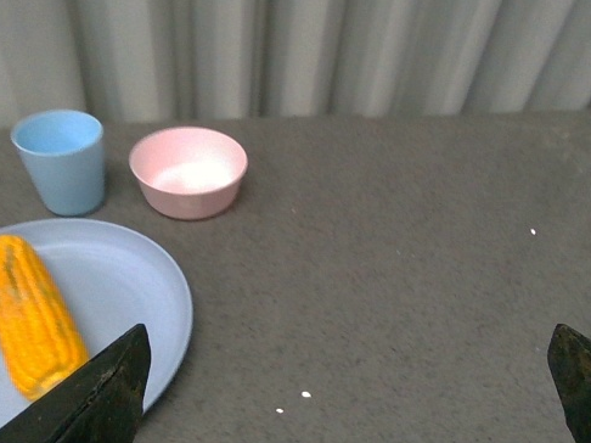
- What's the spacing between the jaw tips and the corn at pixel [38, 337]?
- 286 mm
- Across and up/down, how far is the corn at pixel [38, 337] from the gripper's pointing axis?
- left by 181 mm; down by 152 mm
